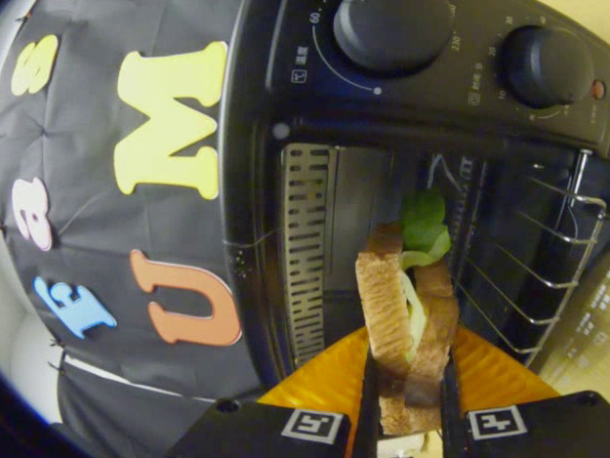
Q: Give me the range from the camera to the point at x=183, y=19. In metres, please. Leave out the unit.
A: 0.519
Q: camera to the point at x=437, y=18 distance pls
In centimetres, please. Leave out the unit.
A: 6.1
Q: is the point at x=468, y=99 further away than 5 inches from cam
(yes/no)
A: No
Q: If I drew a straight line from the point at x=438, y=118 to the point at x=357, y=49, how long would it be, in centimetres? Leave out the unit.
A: 3.8
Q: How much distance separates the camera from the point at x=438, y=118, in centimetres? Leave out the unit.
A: 8.7
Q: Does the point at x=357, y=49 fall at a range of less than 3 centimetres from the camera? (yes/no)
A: No
